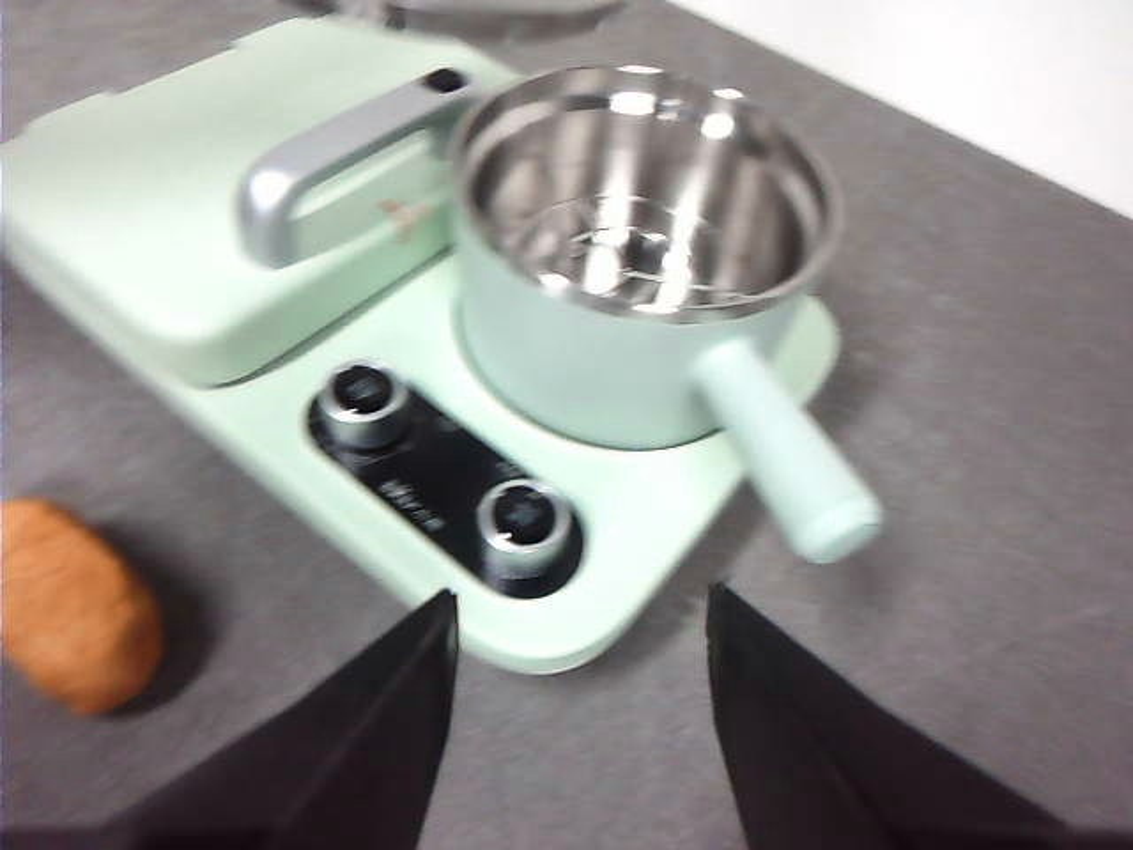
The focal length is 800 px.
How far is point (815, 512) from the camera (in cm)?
26.2
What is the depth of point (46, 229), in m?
0.340
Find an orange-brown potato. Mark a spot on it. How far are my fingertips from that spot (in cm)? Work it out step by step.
Where the fingertips would meet: at (587, 614), depth: about 12.3 cm
Orange-brown potato: at (80, 615), depth: about 28.6 cm
Ahead = object depth - fingertip depth = 28.6 - 12.3 = 16.3 cm
Right of the fingertips: about -18.0 cm
Down from the fingertips: about 3.9 cm
Straight-line distance = sqrt(ahead^2 + right^2 + down^2) = sqrt(16.3^2 + (-18.0)^2 + 3.9^2) = 24.6 cm
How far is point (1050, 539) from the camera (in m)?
0.414
